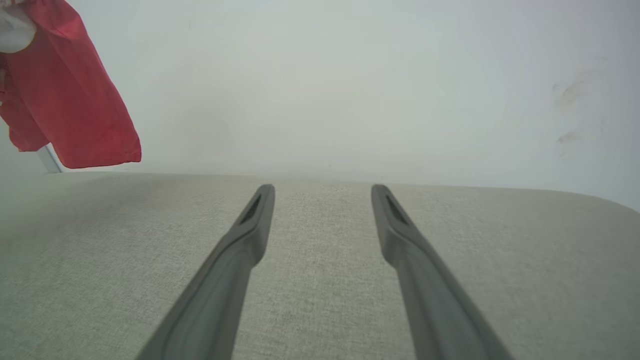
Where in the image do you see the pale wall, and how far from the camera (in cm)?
(350, 75), 48.6 cm
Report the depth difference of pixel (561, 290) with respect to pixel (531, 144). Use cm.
-28.8 cm.
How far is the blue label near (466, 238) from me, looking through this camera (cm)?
I can't spot any blue label.
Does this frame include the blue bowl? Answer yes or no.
No.
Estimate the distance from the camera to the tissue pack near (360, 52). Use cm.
I can't find the tissue pack in this picture.
